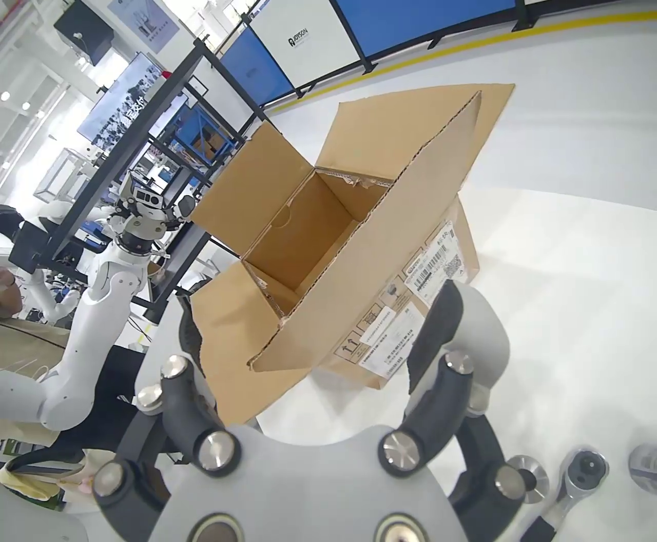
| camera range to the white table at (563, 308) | 10.7 in. |
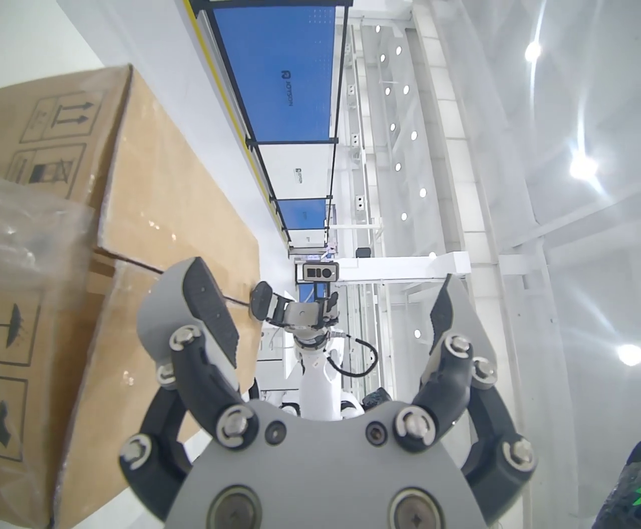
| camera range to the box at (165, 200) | 6.1 in. |
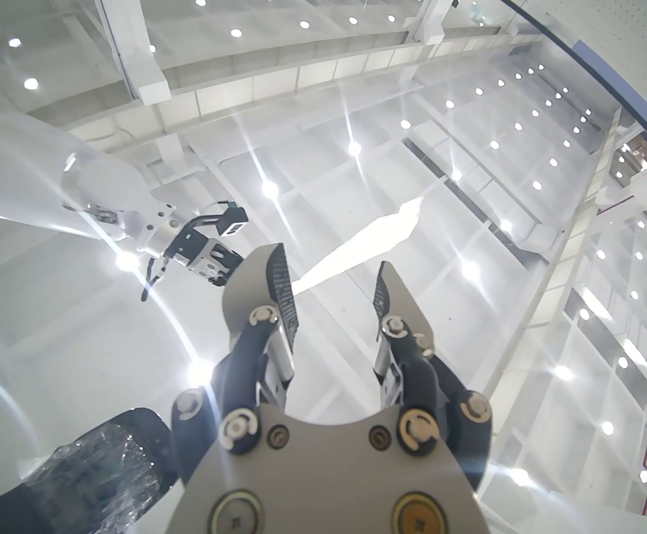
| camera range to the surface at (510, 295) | 160.1 in. |
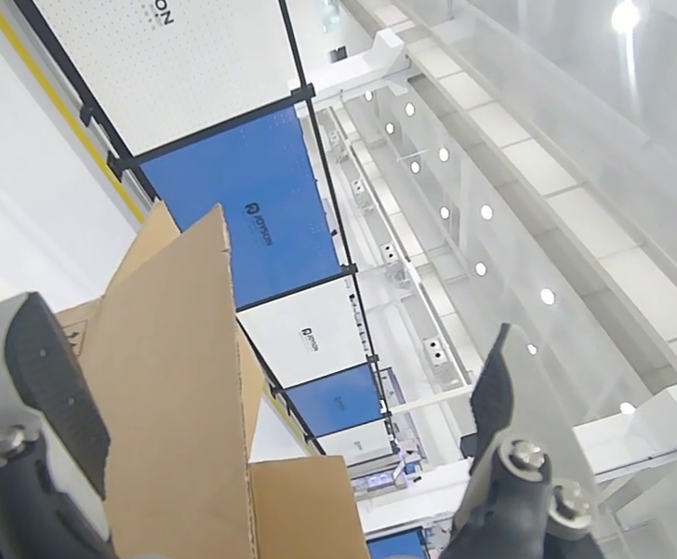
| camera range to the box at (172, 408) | 7.4 in. |
